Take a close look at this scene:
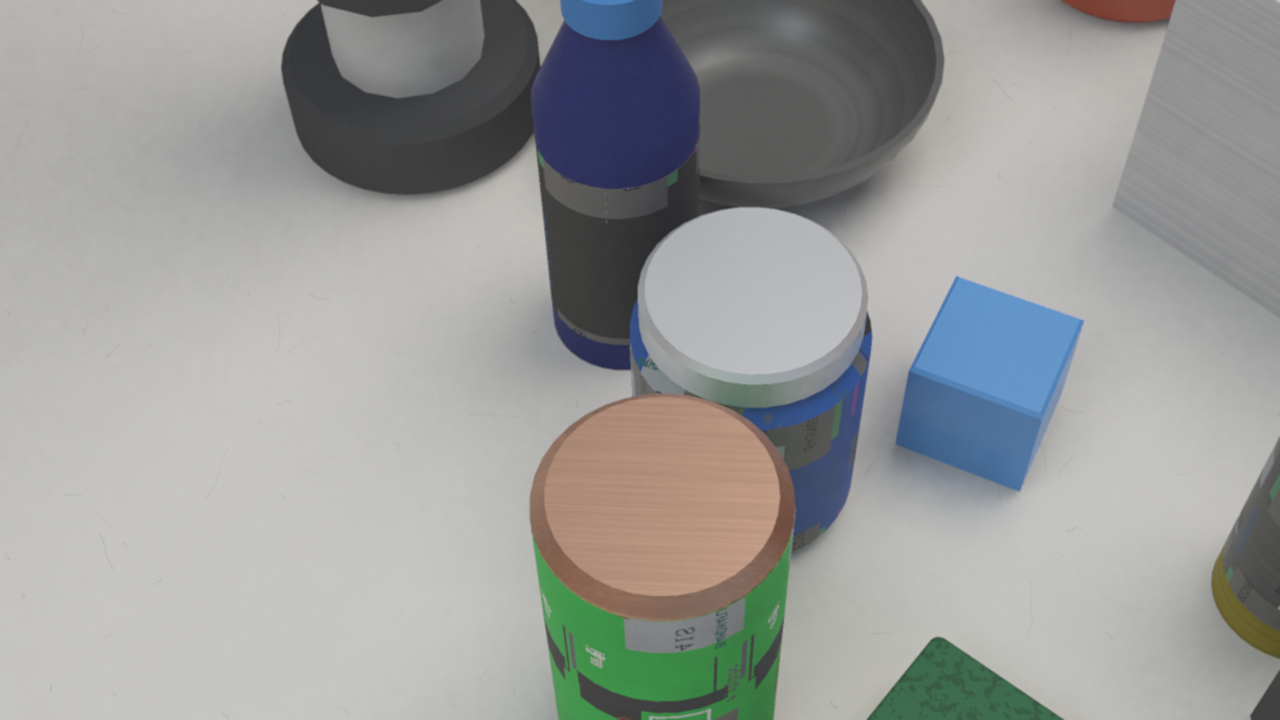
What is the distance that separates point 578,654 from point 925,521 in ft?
0.539

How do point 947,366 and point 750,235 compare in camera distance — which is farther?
point 947,366

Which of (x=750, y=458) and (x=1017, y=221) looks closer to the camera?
(x=750, y=458)

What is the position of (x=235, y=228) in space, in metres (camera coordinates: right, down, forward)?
(-0.155, -0.050, 0.619)

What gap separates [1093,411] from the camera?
0.558 m

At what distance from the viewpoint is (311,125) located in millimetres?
612

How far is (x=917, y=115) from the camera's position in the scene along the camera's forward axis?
0.587 metres

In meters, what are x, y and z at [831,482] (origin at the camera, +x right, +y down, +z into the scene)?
(0.059, 0.038, 0.501)

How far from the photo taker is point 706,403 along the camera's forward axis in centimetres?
41.4

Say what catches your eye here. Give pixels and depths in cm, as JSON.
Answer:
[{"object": "bowl", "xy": [804, 92], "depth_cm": 65.2}, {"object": "can", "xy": [663, 562], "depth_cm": 38.6}]

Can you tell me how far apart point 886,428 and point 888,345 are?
36 millimetres

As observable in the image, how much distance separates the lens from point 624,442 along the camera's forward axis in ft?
1.335

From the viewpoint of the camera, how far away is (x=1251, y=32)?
520 mm

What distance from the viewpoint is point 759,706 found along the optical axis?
1.468ft

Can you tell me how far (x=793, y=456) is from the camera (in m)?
0.475

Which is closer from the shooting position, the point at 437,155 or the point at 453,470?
the point at 453,470

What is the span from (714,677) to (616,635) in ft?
0.112

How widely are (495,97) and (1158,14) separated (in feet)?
0.914
